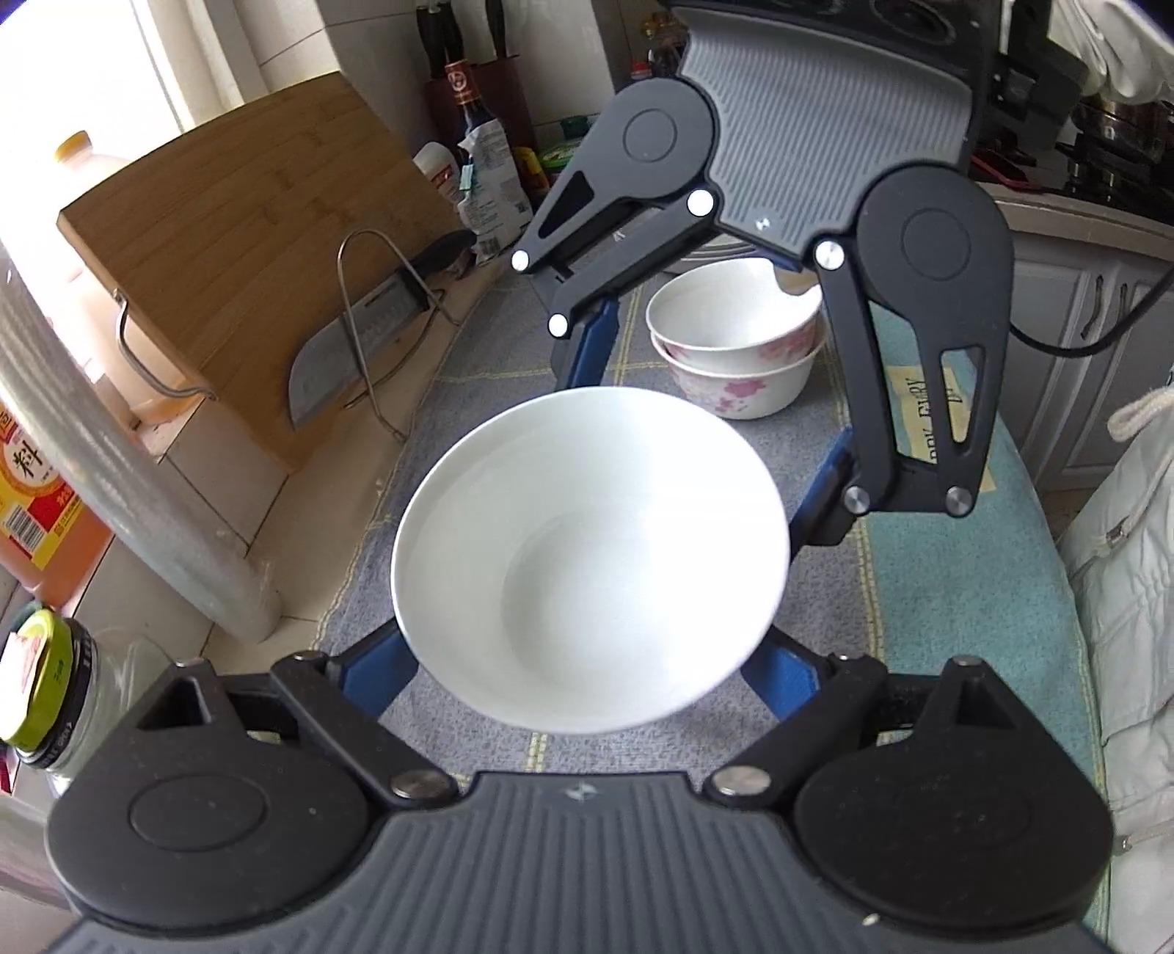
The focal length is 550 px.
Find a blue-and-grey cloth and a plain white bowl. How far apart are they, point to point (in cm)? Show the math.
Blue-and-grey cloth: pixel (918, 588), depth ≈ 23.7 cm
Plain white bowl: pixel (588, 558), depth ≈ 17.2 cm
Gap across the image ≈ 17.1 cm
Depth gap = 23.7 − 17.2 = 6.5 cm
Distance = √(gap across the image² + depth gap²) = √(17.1² + 6.5²) = 18.3 cm
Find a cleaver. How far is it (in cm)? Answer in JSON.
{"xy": [353, 346], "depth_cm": 37.9}
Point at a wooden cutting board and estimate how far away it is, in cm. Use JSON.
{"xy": [257, 243], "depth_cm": 31.5}
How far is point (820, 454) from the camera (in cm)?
30.9
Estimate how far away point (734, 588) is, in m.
0.141
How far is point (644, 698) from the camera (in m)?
0.124
